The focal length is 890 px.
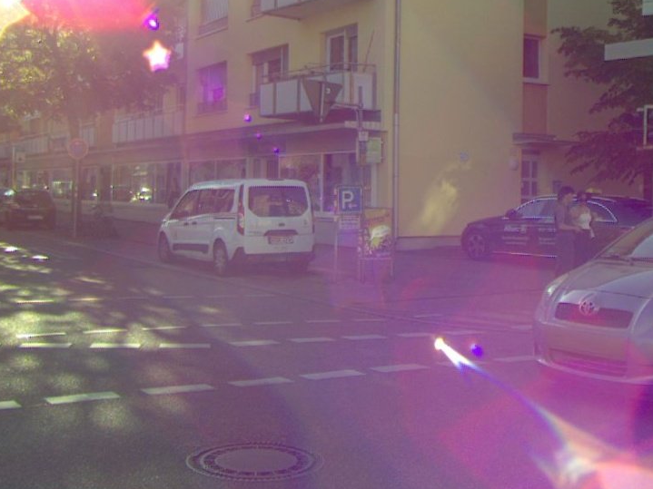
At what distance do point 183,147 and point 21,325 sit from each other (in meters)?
24.6

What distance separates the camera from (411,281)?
14.6 m

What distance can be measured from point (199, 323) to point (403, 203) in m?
13.5

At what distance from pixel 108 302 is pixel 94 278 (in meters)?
3.15

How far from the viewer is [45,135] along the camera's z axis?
47.1m

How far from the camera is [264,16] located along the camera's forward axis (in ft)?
88.7

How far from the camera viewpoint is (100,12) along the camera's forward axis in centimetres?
2417

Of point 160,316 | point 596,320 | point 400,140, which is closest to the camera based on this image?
point 596,320

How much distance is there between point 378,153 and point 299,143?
12.3 ft

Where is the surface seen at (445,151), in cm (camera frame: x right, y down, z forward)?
(308, -236, 2322)

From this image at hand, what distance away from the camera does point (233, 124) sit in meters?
26.7

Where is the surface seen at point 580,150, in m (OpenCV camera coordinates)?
(7.30, -2.63, 25.78)

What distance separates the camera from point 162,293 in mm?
12251

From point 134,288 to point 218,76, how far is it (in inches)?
748

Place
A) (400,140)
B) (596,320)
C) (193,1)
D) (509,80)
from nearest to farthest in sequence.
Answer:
(596,320) → (400,140) → (509,80) → (193,1)

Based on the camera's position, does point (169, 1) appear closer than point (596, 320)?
No

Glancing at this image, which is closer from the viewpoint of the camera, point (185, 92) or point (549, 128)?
point (549, 128)

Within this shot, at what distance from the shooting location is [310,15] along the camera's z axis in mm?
24832

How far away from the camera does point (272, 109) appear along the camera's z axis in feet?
88.1

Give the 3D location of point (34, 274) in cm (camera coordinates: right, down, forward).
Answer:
(-459, 45, 1400)

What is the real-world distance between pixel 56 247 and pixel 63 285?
7441mm

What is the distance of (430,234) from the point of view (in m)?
23.3
